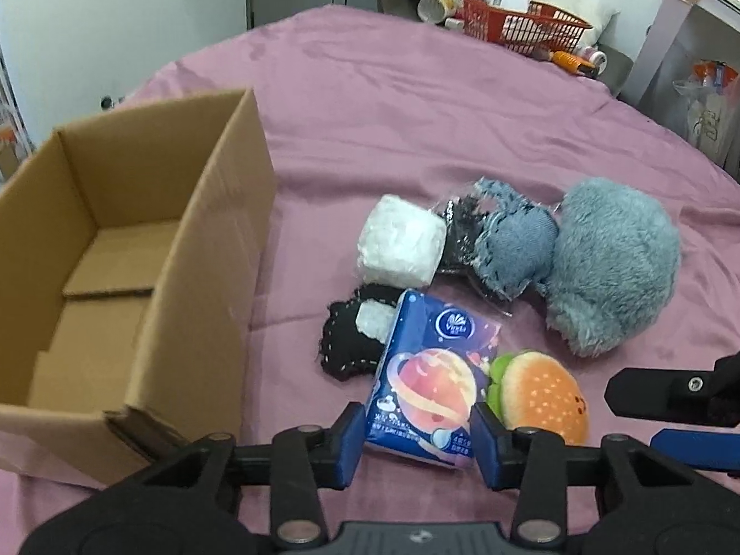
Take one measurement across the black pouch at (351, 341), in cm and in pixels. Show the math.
Real size ≈ 5.3 cm
Endpoints: (339, 381), (371, 283)
Apparent size = sqrt((371 - 339)^2 + (381 - 283)^2) = 103 px
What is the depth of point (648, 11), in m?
0.624
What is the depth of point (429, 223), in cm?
20.3
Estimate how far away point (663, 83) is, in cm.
71.6
